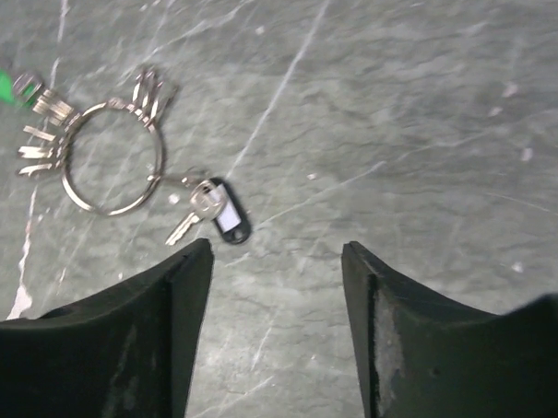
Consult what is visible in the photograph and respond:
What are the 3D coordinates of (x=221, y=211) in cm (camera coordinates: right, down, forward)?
(-3.8, 0.2, 24.7)

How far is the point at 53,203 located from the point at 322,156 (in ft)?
0.68

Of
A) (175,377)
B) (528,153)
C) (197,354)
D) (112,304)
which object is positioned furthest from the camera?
(197,354)

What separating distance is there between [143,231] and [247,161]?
0.297 feet

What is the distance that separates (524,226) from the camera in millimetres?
207

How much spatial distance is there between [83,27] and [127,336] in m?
0.29

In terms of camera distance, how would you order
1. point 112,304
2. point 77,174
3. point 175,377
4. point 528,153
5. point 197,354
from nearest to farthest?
point 112,304, point 175,377, point 528,153, point 197,354, point 77,174

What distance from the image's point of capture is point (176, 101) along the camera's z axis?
259mm

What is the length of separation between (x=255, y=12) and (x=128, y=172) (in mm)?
145

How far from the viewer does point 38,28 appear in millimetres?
287

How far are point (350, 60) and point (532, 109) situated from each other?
0.375 ft

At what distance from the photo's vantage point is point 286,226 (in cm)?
23.8

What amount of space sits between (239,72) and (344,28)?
0.08 meters

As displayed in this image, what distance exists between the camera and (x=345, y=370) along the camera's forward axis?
0.744ft

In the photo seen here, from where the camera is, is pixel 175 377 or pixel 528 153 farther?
pixel 528 153

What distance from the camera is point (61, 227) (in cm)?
27.6

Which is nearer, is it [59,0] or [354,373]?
[354,373]

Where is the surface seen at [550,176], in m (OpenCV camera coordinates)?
(0.159, -0.019, 0.205)

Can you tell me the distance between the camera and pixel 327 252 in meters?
0.23

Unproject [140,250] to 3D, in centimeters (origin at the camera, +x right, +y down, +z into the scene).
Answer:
(-9.8, 3.0, 26.0)

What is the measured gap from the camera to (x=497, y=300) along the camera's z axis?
0.21 meters

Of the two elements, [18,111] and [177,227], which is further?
[18,111]

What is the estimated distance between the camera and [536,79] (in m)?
0.21
